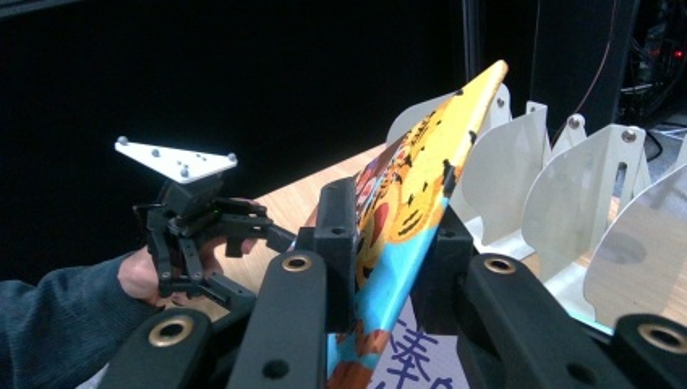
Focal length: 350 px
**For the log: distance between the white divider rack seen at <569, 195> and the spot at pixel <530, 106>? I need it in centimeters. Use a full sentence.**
Measured in 3D, the distance from the white divider rack seen at <569, 195> to the spot at pixel <530, 106> is 9.8 centimetres.

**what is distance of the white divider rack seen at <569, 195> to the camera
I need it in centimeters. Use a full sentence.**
The white divider rack seen at <569, 195> lies at roughly 28.4 centimetres from the camera.

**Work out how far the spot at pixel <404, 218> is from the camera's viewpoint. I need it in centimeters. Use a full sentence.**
Looking through the camera, the spot at pixel <404, 218> is about 8.9 centimetres away.

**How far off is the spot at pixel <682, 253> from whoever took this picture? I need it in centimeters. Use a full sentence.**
The spot at pixel <682, 253> has a depth from the camera of 26.3 centimetres.

